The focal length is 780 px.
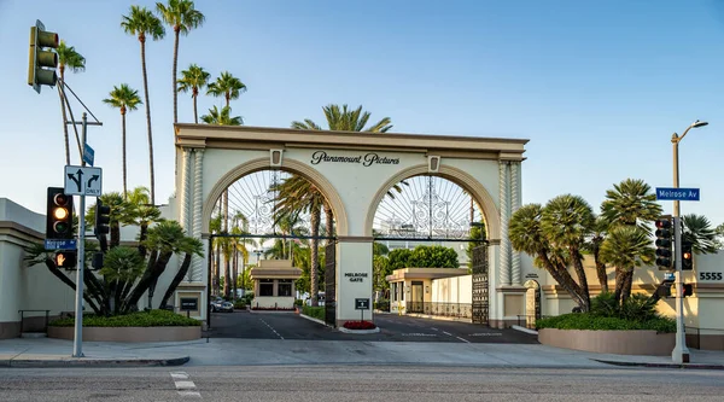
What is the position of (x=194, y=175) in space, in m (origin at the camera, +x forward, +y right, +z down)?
(34.81, -7.43, -1.13)

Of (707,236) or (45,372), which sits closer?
(45,372)

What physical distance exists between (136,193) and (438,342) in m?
30.8

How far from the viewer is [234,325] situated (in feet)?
125

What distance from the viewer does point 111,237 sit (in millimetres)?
30422

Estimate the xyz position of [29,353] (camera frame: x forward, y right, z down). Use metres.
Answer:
(21.00, -8.92, 4.08)

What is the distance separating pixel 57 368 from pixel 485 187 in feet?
77.7

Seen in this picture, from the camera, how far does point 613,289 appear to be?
115 feet

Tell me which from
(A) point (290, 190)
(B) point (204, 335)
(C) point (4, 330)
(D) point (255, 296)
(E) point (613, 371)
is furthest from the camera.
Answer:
(D) point (255, 296)

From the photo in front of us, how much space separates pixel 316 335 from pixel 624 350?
12.2m

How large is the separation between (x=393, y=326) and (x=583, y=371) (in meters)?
18.5

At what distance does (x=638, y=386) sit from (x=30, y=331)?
22.0 m

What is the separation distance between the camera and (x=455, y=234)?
38906 mm

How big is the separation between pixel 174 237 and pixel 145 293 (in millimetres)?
6057

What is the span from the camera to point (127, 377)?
15562 mm

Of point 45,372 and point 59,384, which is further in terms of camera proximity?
point 45,372

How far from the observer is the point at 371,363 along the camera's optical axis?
2283cm

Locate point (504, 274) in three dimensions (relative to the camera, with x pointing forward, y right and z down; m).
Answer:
(37.34, 6.82, 3.51)

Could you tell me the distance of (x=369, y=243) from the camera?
3588 centimetres

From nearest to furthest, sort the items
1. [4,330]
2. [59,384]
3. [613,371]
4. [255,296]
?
[59,384] < [613,371] < [4,330] < [255,296]

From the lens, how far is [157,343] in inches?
1064

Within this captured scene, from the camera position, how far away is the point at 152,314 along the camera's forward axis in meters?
29.0
